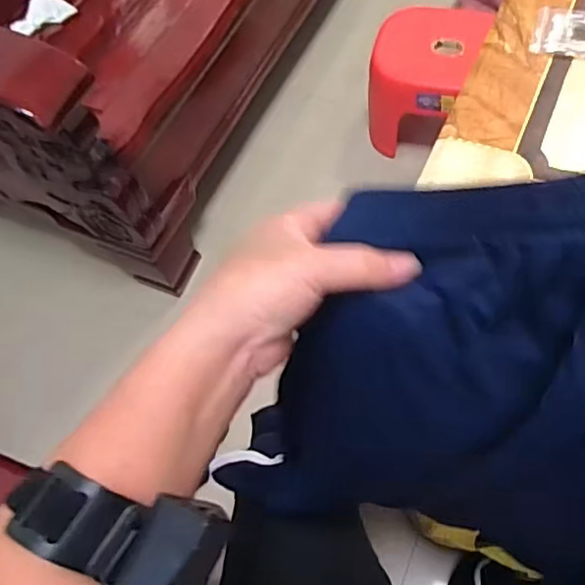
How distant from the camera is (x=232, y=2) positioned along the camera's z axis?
3.744 ft

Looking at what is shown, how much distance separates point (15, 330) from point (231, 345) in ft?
4.595

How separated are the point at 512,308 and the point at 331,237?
0.355 feet

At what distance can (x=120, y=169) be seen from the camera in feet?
3.328

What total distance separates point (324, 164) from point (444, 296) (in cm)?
103.6

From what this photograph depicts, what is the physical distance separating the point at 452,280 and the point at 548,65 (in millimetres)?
606

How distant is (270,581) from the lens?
526 mm

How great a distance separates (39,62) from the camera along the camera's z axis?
2.778ft

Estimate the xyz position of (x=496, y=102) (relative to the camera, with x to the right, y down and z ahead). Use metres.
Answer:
(0.272, -0.248, 0.747)

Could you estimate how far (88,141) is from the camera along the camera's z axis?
2.991ft

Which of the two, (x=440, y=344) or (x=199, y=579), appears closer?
(x=199, y=579)

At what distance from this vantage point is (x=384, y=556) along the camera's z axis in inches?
34.37

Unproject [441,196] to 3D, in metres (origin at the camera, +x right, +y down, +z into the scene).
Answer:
(0.080, -0.049, 0.298)

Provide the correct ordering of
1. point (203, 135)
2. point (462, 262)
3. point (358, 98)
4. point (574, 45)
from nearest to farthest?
point (462, 262) → point (574, 45) → point (203, 135) → point (358, 98)

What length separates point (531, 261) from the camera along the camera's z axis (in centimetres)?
28.2

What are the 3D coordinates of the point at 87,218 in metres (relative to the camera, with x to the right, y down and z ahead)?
(-0.330, -0.118, 1.093)

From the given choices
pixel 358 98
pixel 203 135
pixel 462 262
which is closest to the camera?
pixel 462 262

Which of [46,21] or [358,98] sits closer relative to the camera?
[46,21]

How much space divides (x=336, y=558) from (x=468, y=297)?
1.180ft

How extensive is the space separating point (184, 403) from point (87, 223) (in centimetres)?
87.9

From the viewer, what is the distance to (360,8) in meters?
1.573

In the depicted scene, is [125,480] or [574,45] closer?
[125,480]

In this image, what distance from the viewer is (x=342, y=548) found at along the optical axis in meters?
0.555
